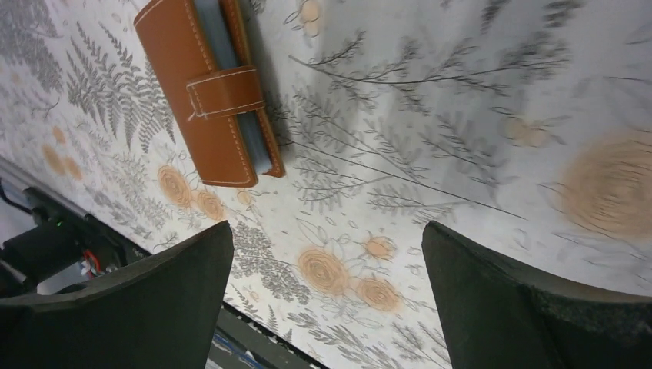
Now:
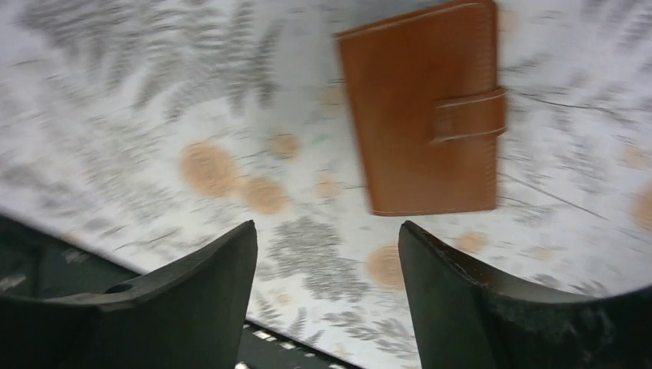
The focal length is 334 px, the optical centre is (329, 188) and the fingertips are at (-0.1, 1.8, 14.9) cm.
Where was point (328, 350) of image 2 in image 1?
[303, 350]
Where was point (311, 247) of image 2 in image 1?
[254, 250]
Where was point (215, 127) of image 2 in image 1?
[167, 153]
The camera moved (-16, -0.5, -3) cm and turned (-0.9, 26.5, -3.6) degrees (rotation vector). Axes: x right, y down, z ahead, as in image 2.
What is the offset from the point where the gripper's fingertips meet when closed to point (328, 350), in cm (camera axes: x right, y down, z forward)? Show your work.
In image 1: (303, 350)
Lens distortion: small
Corrected for the turn = (303, 350) rotated by (0.9, -26.5, 3.6) degrees = (117, 363)
Parallax in x = 117 - 328 = -211 px
Pixels from centre = 117 - 329 = -212 px
Depth = (focal length * move right - pixels from centre * move ahead) / parallax = (334 * (-16) - (-212) * (-3)) / (-211) = (-5344 - 636) / (-211) = -5980 / (-211) = 28.3 cm
Right of the camera: about 0.0 cm
Down from the camera: about 13.9 cm
From the fingertips = (right, down, depth) - fingertips = (0.0, 13.9, 28.3) - (-0.1, 1.8, 14.9) = (0.1, 12.1, 13.4) cm
Between the fingers? no
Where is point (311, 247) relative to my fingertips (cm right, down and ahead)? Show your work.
In image 1: (254, 250)
Lens distortion: small
Corrected for the turn = (254, 250) rotated by (0.9, -26.5, 3.6) degrees = (53, 248)
Parallax in x = 53 - 311 = -258 px
Pixels from centre = 53 - 329 = -276 px
Depth = (focal length * move right - pixels from centre * move ahead) / parallax = (334 * (-16) - (-276) * (-3)) / (-258) = (-5344 - 828) / (-258) = -6172 / (-258) = 23.9 cm
Right of the camera = (x - centre x) * depth / focal length = (311 - 329) * 23.9 / 334 = -1.3 cm
Down from the camera = (y - centre y) * depth / focal length = (247 - 188) * 23.9 / 334 = 4.2 cm
From the fingertips = (right, down, depth) - fingertips = (-1.3, 4.2, 23.9) - (-0.1, 1.8, 14.9) = (-1.2, 2.4, 9.0) cm
Between the fingers? no
